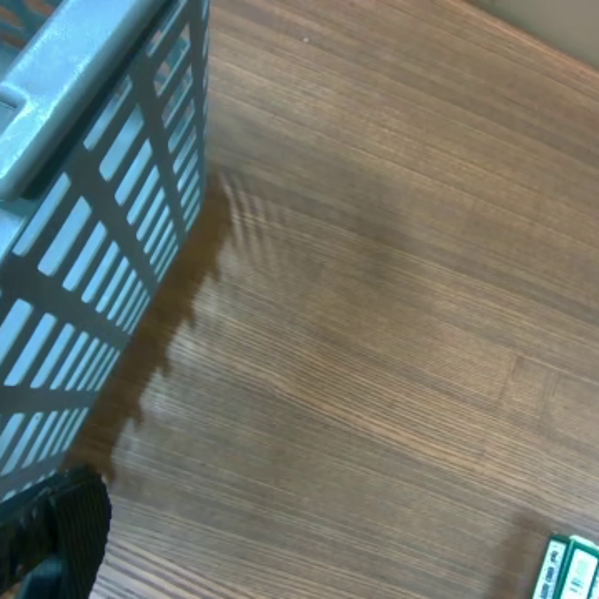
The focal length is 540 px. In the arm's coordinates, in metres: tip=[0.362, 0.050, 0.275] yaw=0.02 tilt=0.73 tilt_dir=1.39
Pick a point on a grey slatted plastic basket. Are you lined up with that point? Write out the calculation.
Grey slatted plastic basket: pixel (99, 117)
Spot straight below the gripper: (297, 452)
Error right in the picture ≈ -0.069 m
Error up in the picture ≈ 0.092 m
Picture right, in the arm's axes = (cos(yaw), sin(yaw)) = (cos(0.02), sin(0.02)) = (1.000, 0.020)
Picture up, in the arm's axes = (-sin(yaw), cos(yaw)) = (-0.020, 1.000)
Move = error right × picture right + error up × picture up = -0.069 × (1.000, 0.020) + 0.092 × (-0.020, 1.000) = (-0.071, 0.091) m
New position = tip + move = (0.362, 0.050) + (-0.071, 0.091) = (0.291, 0.141) m
Distance to move = √((-0.071)² + 0.091²) = 0.115 m
Lined up (within 0.02 m)? 0.115 ≥ 0.02, so no
